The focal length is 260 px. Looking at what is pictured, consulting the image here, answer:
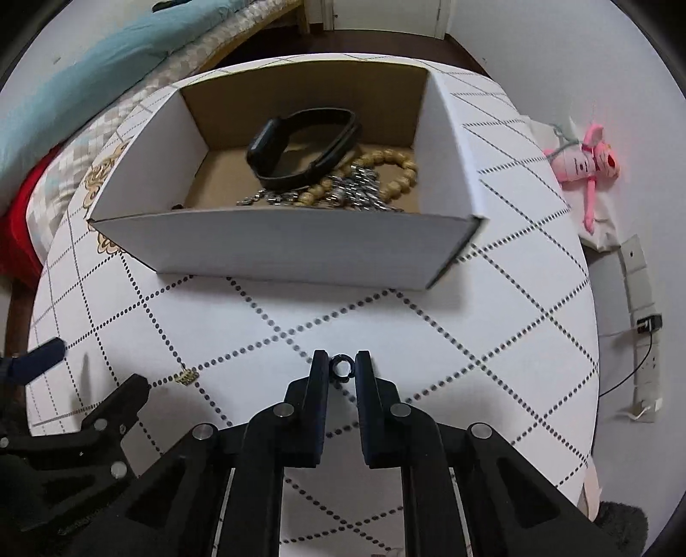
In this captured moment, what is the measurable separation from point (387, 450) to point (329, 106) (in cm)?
18.9

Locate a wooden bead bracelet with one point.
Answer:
[395, 165]

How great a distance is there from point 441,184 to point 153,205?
171 millimetres

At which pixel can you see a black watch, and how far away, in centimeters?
(300, 148), 17.8 centimeters

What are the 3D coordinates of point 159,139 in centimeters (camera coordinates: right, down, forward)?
(-12.0, -10.0, 12.2)

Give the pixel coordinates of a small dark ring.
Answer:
[342,367]

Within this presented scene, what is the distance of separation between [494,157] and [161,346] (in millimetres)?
287

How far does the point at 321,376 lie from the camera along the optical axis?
96 millimetres

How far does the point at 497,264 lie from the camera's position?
0.475 feet

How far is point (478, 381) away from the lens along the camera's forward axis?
0.407 feet

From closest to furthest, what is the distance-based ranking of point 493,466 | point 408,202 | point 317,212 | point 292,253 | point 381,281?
point 493,466
point 317,212
point 292,253
point 381,281
point 408,202

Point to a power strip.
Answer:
(643, 325)

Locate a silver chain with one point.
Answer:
[356, 193]

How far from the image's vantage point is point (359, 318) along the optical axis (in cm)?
13.8

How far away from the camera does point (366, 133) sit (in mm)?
166

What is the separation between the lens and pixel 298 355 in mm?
133

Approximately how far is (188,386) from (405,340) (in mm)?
126

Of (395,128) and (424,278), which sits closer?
(424,278)

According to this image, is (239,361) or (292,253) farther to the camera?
(239,361)

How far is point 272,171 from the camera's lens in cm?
16.3

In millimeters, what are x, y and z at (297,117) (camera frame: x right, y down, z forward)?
(-29, -116, 147)

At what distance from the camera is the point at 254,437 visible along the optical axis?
0.061 meters

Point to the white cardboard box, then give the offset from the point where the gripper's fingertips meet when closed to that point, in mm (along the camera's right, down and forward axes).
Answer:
(292, 248), offset (-21, -54, -24)
